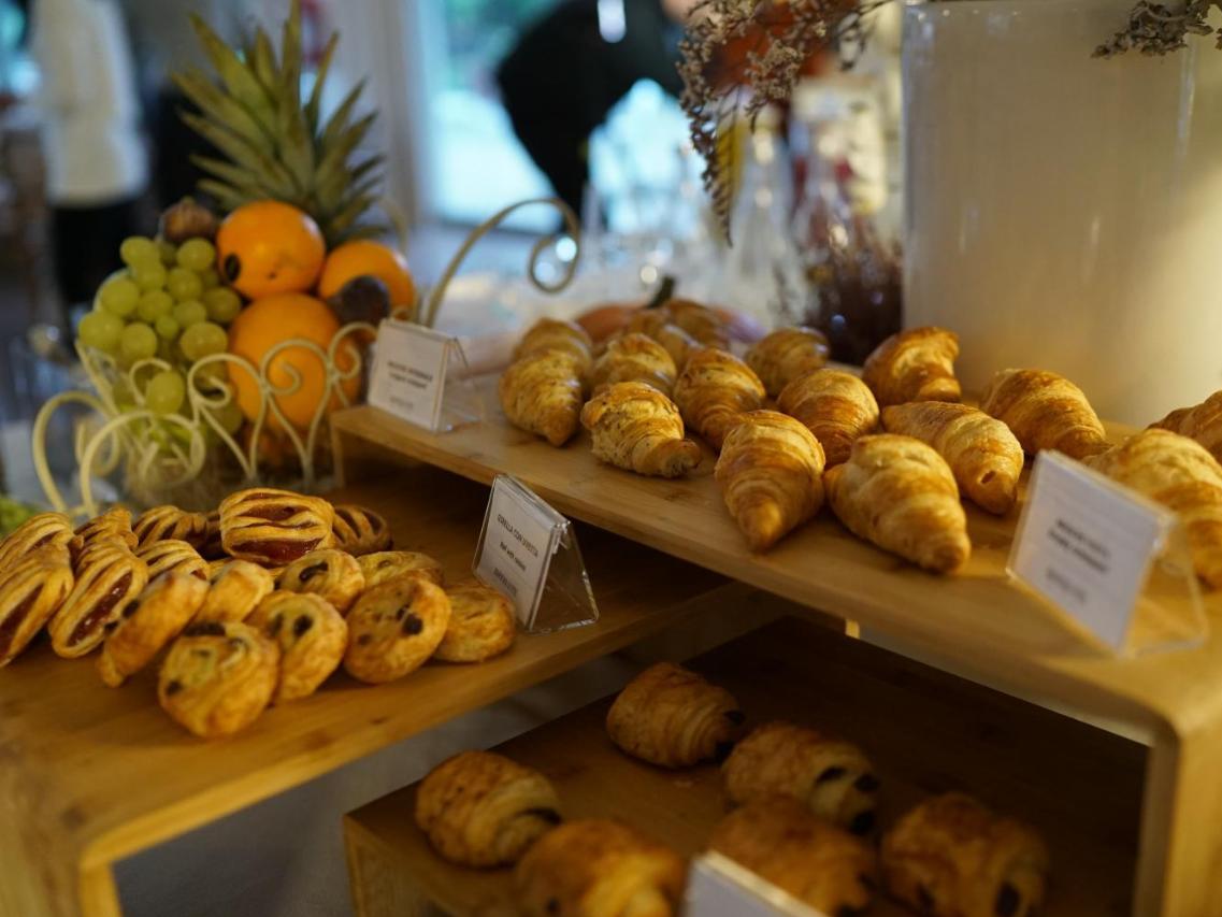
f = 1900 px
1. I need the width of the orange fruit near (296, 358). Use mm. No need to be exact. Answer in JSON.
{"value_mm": 79}
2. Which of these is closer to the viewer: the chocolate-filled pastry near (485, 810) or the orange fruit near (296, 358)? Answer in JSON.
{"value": "chocolate-filled pastry"}
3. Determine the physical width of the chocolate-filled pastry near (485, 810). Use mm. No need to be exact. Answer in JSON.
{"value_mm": 52}
